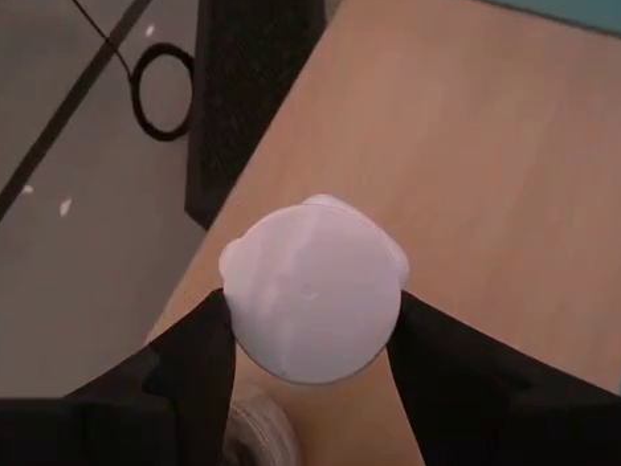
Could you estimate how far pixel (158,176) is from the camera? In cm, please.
Close to 142.7 cm.

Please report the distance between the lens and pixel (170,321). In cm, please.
Pixel (170,321) sits about 22.0 cm away.

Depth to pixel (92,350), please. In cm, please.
It's about 125.6 cm away.

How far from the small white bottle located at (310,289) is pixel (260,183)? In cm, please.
I'd say 14.9 cm.

